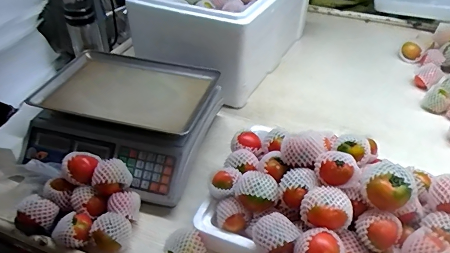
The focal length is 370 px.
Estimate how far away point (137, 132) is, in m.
0.73
